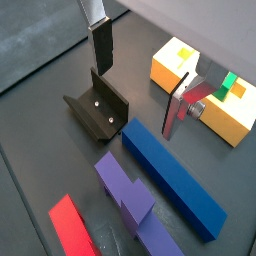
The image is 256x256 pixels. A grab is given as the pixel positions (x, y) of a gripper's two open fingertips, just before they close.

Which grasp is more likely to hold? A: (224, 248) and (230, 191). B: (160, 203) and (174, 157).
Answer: B

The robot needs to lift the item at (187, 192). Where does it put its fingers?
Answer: [[149, 190], [174, 156]]

